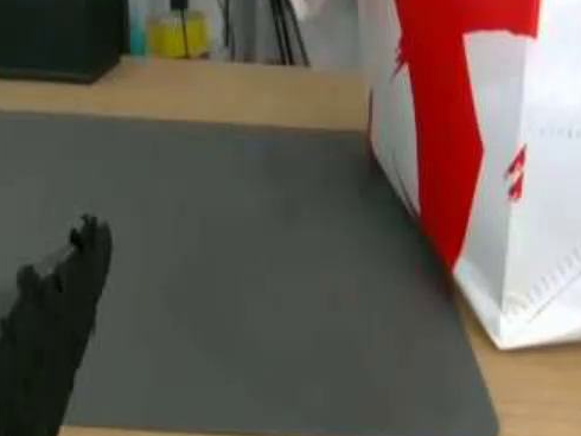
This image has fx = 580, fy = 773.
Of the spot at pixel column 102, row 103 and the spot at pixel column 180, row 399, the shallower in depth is the spot at pixel column 180, row 399.
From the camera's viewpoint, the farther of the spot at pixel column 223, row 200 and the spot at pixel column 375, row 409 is the spot at pixel column 223, row 200.
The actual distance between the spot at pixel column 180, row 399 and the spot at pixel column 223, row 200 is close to 0.200 m.
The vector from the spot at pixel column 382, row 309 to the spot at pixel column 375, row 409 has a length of 0.077 m.
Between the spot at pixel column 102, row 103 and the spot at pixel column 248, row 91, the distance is 0.177 m.
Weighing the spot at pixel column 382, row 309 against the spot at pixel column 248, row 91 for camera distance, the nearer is the spot at pixel column 382, row 309.
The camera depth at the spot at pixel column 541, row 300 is 0.310 m.
